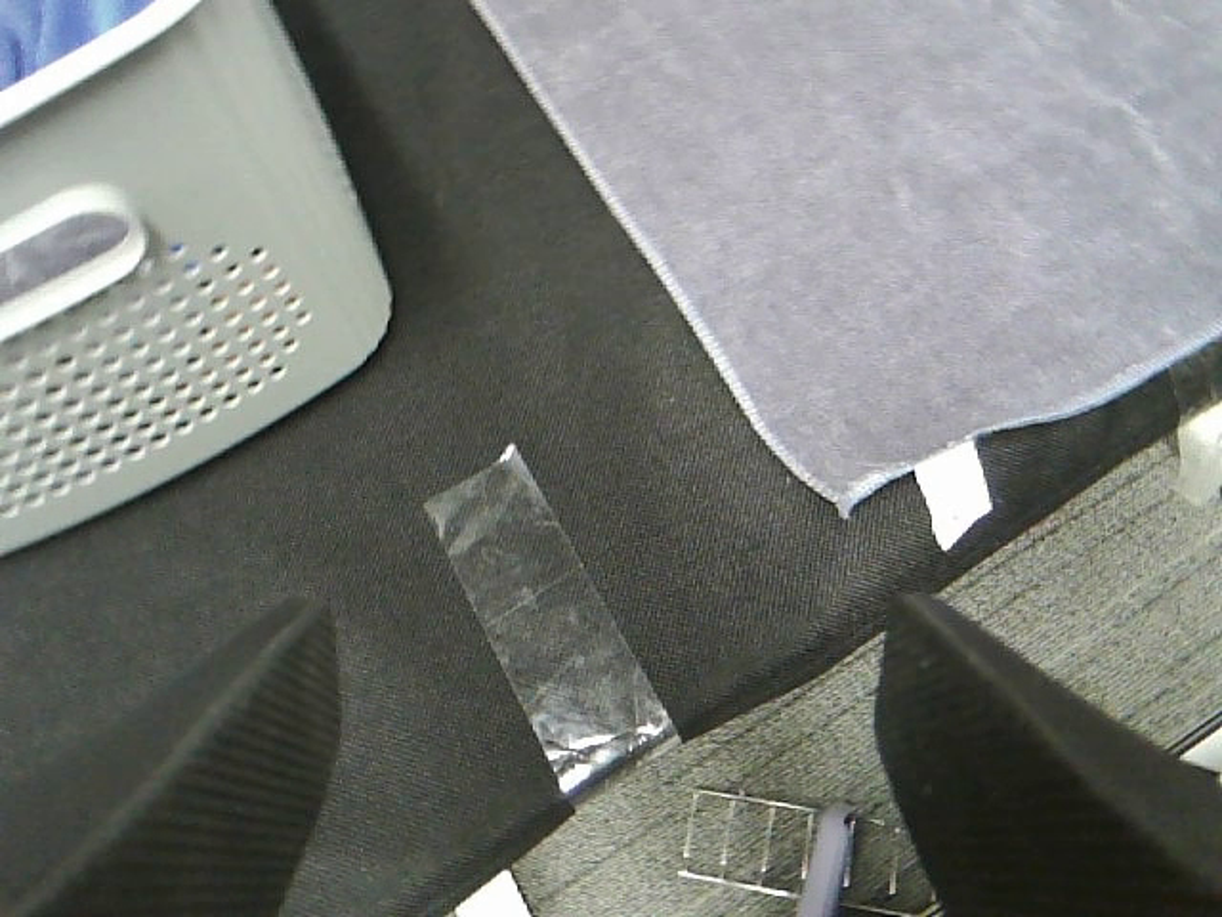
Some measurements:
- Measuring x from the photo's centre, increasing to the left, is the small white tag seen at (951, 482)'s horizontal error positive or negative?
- negative
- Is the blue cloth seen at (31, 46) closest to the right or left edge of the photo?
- left
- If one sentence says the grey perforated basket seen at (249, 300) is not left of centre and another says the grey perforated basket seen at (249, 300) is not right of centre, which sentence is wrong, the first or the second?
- the first
